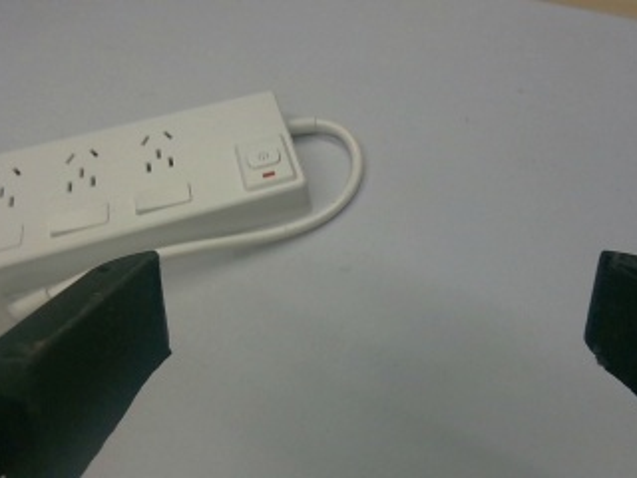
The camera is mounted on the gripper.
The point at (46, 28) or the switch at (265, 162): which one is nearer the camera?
switch at (265, 162)
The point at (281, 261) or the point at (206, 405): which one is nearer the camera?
point at (206, 405)
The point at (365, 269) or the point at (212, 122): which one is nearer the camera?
point at (365, 269)
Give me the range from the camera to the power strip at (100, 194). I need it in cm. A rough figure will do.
24
